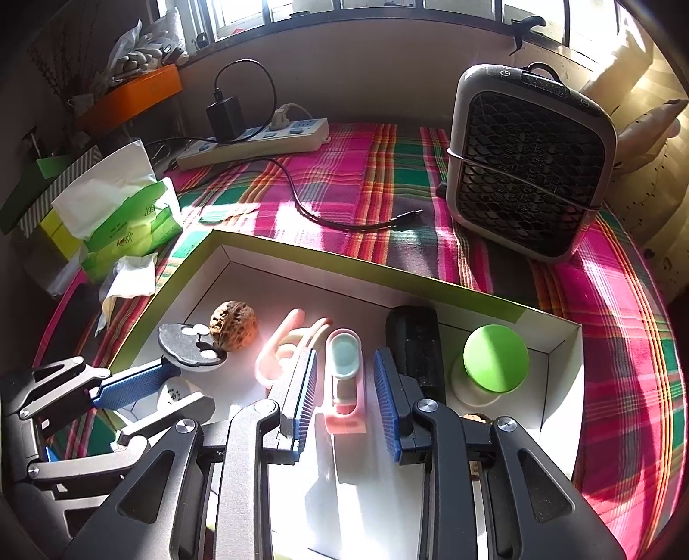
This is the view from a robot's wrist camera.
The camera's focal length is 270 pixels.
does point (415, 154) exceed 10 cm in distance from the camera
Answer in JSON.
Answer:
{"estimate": true}
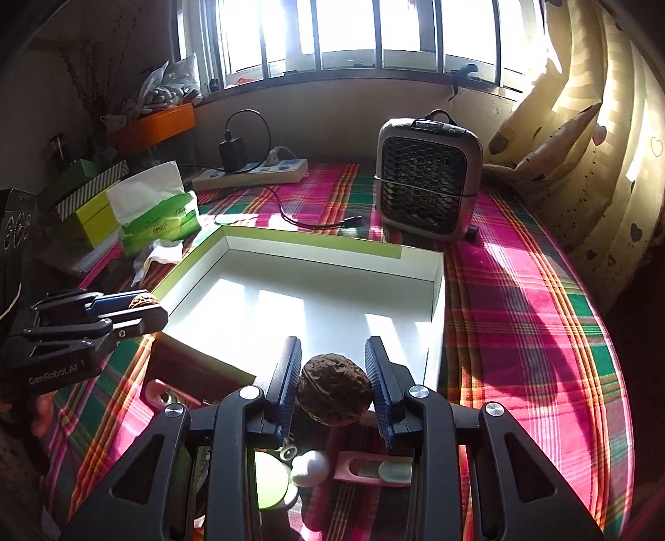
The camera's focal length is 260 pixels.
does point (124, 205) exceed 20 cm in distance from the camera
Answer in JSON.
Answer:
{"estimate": true}
